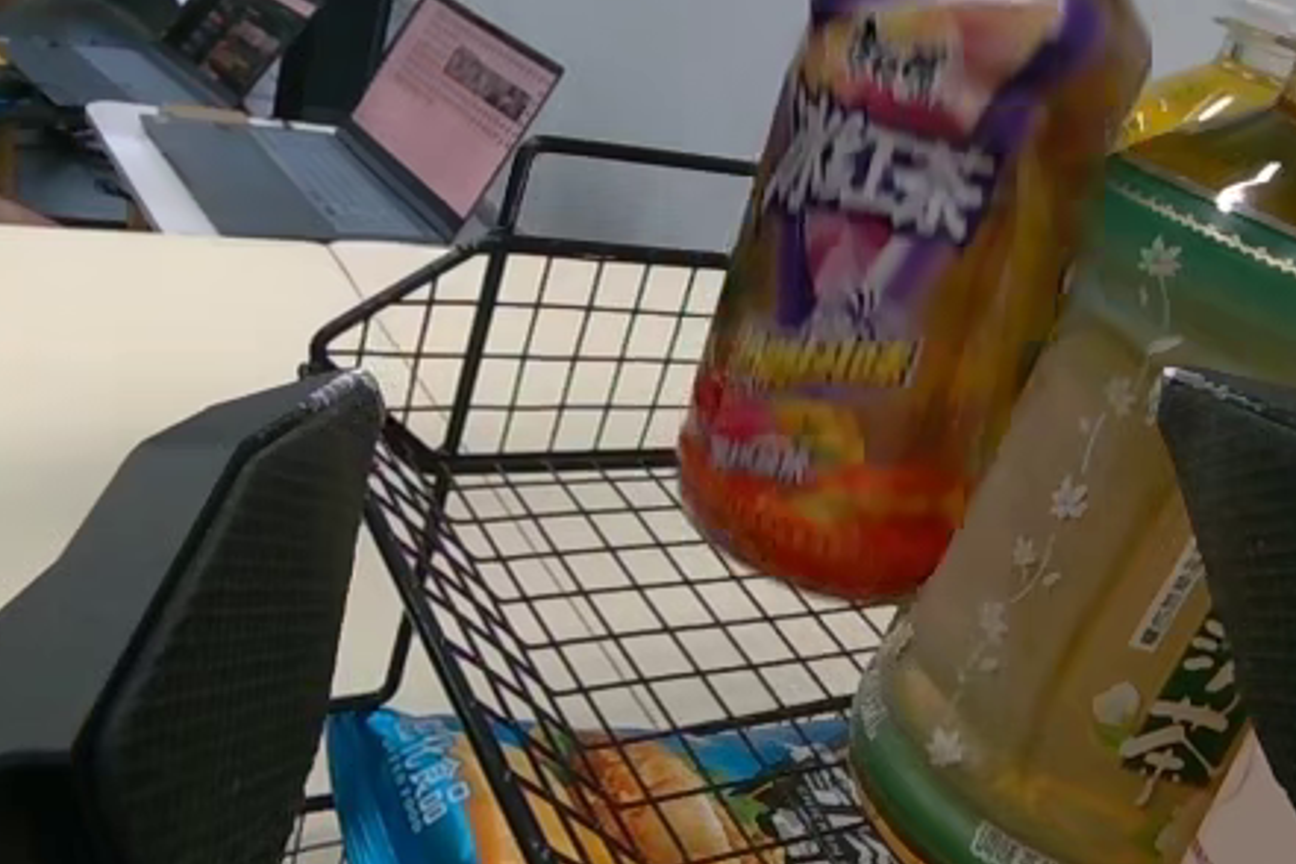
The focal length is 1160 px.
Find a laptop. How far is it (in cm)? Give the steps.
Location: (456, 95)
Edges: (210, 218), (553, 63)
Span in the image = sqrt((553 - 210)^2 + (218 - 63)^2) = 376 px
True span: about 35.3 cm
Distance from the camera = focal length * true span / span in the image = 1160 * 35.3 / 376 = 108.9 cm
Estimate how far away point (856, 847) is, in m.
0.288
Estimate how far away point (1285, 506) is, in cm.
8.5
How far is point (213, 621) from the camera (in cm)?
6.8
